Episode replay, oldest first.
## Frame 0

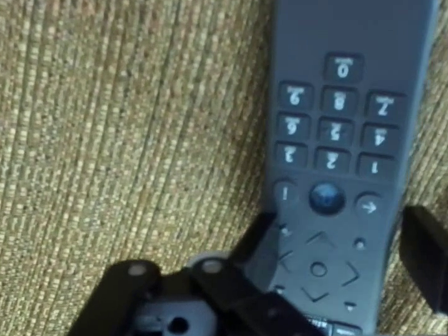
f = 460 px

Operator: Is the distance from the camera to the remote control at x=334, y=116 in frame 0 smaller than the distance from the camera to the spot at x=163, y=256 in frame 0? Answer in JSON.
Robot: {"value": true}
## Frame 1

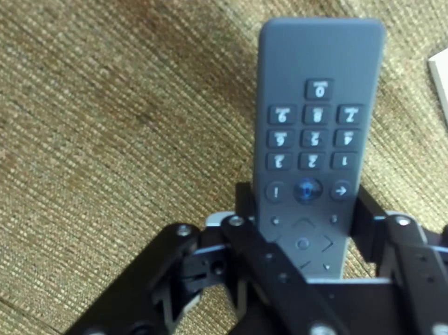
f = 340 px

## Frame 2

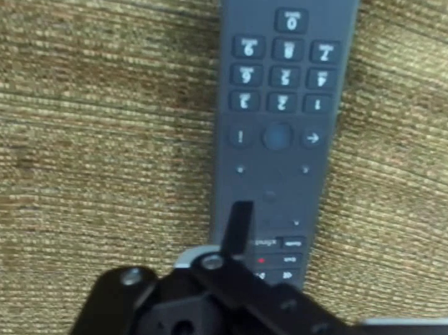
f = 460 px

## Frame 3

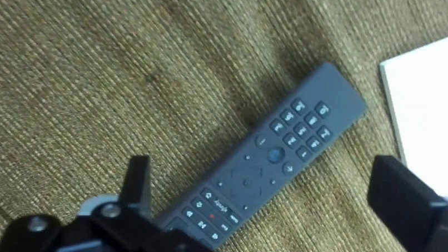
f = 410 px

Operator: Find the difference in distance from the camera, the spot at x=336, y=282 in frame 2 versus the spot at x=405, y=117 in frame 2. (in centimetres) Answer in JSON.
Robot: {"value_cm": 4.0}
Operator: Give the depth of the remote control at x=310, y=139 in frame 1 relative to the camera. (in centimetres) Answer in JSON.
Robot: {"value_cm": 13.3}
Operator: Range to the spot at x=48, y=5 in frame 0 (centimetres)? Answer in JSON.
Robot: {"value_cm": 14.0}
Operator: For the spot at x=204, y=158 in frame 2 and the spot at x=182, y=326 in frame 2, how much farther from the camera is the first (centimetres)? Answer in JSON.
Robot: {"value_cm": 7.4}
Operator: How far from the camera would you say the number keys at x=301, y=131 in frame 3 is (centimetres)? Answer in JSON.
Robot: {"value_cm": 27.5}
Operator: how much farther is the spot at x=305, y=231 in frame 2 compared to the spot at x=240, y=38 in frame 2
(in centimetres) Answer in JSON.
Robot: {"value_cm": 4.1}
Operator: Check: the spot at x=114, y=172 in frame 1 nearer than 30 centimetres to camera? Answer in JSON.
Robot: {"value": true}
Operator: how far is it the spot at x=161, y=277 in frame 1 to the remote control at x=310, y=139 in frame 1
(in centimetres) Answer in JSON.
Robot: {"value_cm": 7.6}
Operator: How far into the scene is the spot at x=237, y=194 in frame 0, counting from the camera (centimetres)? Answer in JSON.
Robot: {"value_cm": 16.0}
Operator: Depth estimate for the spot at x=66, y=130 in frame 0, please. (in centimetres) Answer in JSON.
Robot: {"value_cm": 15.2}
